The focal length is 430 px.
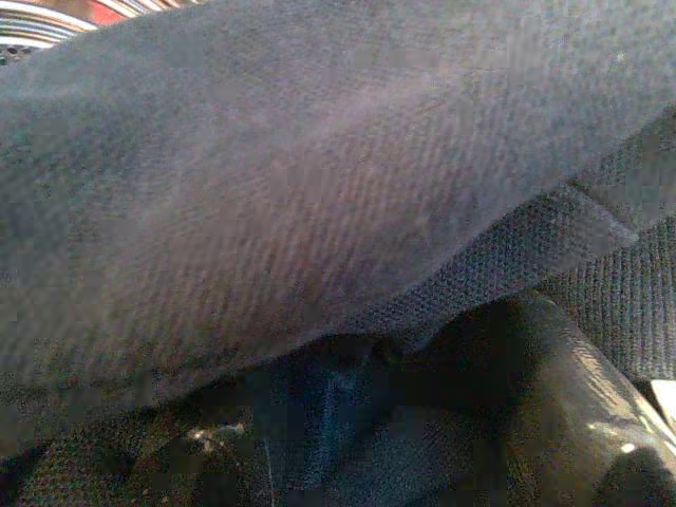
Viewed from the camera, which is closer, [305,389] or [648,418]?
[648,418]

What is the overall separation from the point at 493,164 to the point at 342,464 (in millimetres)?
63

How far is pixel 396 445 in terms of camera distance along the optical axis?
0.271 feet

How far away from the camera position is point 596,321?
74 mm

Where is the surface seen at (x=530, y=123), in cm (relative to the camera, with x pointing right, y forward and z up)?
(2.2, 5.0, 1.5)

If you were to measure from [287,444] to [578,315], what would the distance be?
5.8 centimetres

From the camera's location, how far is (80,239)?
0.169 ft

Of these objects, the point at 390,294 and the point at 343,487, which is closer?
the point at 390,294

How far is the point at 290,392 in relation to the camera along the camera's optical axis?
0.274 feet

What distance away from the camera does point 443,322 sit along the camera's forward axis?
6.3 cm

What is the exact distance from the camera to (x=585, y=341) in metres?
0.062

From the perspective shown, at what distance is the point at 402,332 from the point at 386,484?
0.033 metres

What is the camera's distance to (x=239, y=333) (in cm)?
5.3

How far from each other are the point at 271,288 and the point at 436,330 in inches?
1.11

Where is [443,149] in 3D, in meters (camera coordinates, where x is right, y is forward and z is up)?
(0.012, 0.050, 0.012)

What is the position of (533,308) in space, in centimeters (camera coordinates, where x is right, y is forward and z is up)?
(3.0, 6.7, -0.9)

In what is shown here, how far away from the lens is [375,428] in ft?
0.280

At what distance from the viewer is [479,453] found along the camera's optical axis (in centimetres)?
7.6

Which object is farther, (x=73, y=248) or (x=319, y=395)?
(x=319, y=395)

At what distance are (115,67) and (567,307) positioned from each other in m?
0.082
